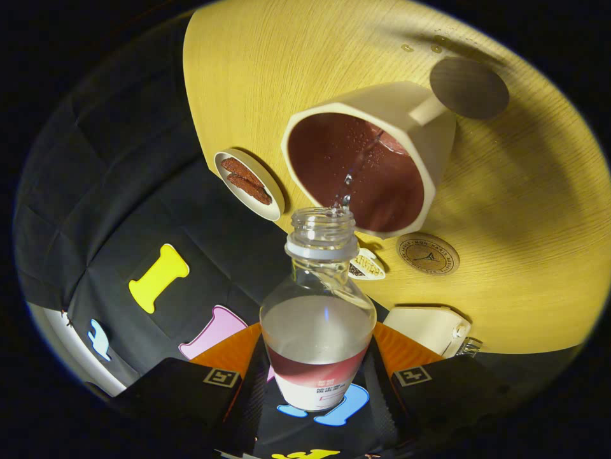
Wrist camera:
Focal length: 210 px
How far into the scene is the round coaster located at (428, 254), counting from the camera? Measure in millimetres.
roughly 260mm
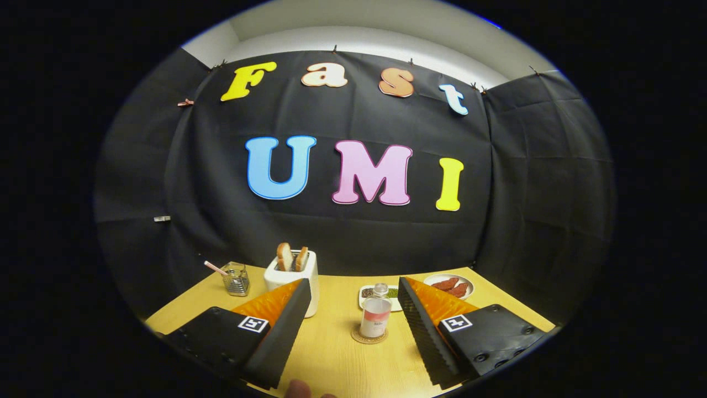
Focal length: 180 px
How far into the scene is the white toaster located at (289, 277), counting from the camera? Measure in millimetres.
roughly 381mm
